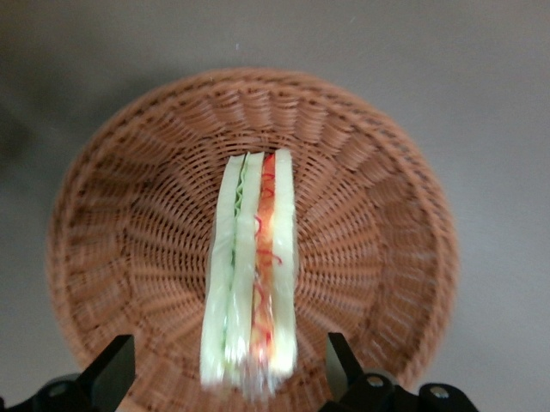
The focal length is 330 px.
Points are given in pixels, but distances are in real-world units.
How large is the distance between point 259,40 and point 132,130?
0.404 feet

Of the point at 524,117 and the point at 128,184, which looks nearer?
the point at 128,184

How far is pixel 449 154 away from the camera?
28.1 centimetres

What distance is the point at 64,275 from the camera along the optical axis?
241 mm

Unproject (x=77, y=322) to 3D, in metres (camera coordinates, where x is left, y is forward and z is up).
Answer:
(0.150, 0.249, -0.084)

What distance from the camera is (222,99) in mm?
233

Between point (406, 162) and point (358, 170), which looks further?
point (358, 170)

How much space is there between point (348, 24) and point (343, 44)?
0.050ft

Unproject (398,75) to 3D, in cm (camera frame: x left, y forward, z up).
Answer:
(-9.8, 27.0, 11.0)

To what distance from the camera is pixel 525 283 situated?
0.300 meters

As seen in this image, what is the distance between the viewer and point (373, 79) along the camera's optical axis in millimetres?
271

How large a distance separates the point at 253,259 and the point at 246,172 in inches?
2.59

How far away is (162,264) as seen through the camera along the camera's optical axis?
283 mm

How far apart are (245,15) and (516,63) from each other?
222 millimetres

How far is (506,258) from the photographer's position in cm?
29.6

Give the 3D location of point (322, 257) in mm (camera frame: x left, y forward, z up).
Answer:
(-39, 285, -40)

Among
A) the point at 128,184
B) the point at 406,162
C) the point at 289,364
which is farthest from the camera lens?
the point at 128,184

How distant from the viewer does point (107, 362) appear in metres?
0.118

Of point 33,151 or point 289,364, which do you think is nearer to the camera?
point 289,364

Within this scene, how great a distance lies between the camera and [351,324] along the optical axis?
0.957ft

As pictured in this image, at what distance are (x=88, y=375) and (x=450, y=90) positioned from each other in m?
0.304

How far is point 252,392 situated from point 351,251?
0.454 feet

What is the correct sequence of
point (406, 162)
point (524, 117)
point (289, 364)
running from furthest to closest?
point (524, 117), point (406, 162), point (289, 364)
